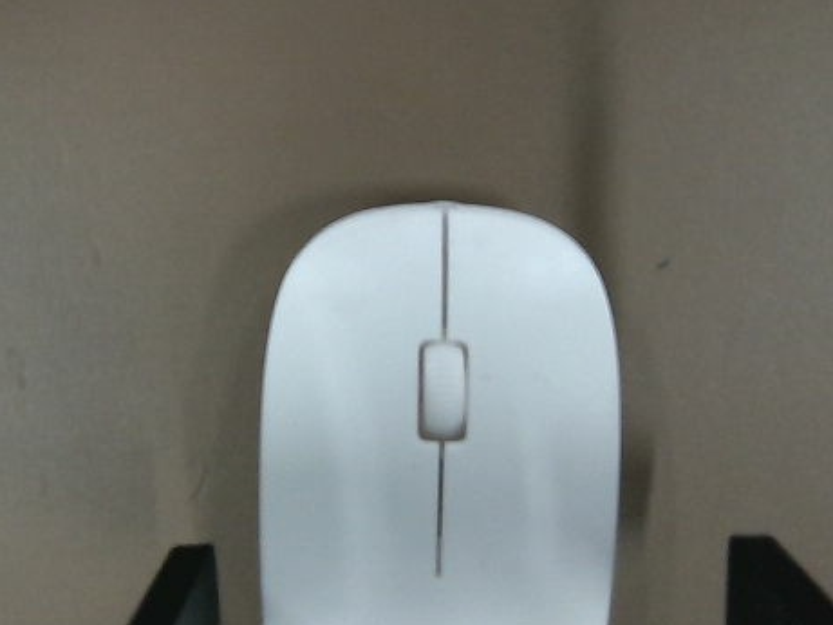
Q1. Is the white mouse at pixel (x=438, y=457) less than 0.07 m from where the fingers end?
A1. yes

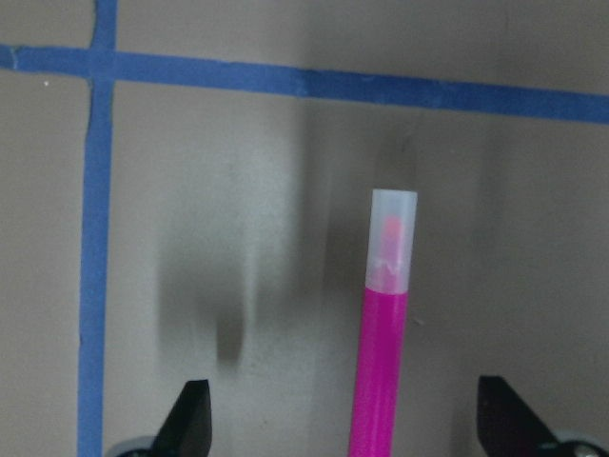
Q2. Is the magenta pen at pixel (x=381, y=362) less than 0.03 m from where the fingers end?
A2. yes

